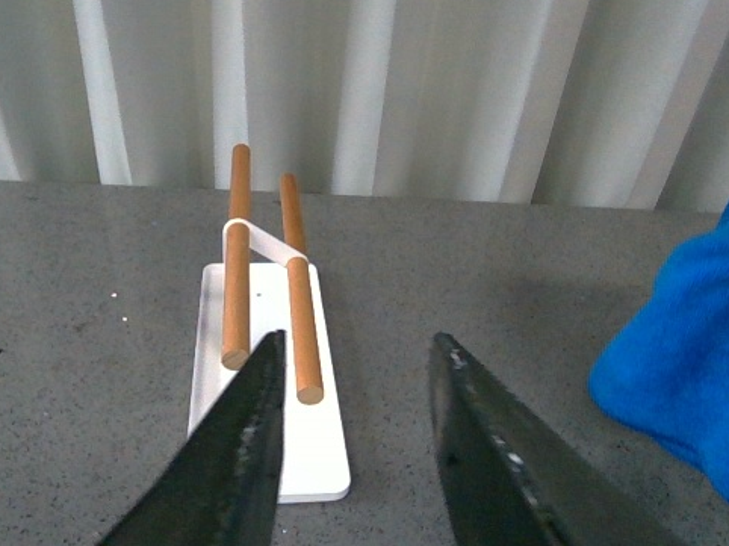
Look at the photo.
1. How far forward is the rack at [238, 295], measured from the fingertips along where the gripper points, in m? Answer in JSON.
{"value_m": 0.197}
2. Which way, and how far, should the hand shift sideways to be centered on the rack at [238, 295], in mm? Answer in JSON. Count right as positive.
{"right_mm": -41}
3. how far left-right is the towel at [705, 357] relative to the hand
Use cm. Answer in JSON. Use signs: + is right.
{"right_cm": 20.3}
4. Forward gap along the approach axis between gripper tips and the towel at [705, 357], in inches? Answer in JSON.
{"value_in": 6.2}
